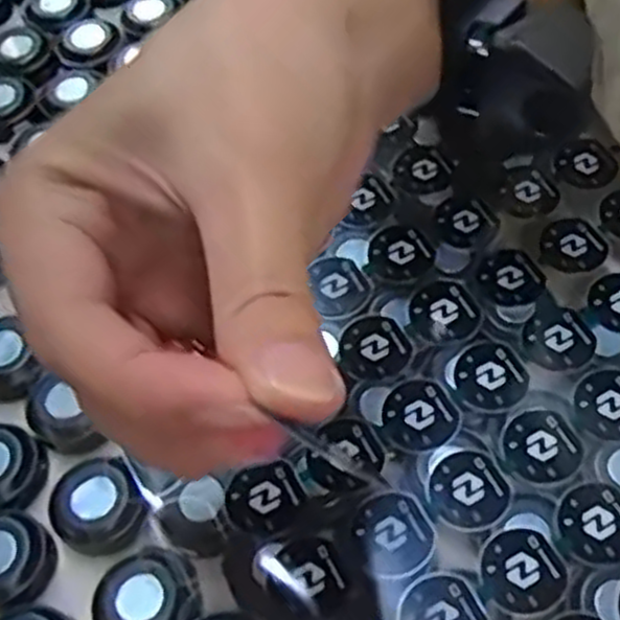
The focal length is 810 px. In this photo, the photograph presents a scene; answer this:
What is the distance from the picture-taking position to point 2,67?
1.218 feet

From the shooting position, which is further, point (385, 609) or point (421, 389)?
point (421, 389)

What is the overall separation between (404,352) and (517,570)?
0.080 meters

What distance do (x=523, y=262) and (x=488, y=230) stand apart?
0.019 m

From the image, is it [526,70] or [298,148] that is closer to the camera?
[298,148]

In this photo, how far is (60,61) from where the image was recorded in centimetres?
37.4

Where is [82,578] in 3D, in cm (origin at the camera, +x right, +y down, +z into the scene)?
(-6.9, 8.3, 25.5)

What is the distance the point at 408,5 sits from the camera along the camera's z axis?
0.699 ft

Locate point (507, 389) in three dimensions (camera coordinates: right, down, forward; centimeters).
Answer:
(6.5, 2.6, 25.8)

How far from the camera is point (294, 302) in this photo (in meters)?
0.148

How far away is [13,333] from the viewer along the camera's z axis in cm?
29.3

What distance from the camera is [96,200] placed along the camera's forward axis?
0.568 ft

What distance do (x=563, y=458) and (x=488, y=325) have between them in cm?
5.3

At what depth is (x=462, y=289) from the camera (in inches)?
11.02

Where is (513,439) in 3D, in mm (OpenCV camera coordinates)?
(64, 41, 249)

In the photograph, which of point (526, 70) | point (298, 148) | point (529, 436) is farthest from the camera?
point (529, 436)

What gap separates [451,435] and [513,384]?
1.10 inches

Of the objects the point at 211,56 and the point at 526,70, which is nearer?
the point at 211,56

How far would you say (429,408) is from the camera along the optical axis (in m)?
0.257

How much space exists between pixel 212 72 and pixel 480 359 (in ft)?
0.443

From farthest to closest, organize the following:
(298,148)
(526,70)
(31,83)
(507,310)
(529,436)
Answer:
1. (31,83)
2. (507,310)
3. (529,436)
4. (526,70)
5. (298,148)

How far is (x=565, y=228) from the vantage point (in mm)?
290

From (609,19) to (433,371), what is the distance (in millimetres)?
121
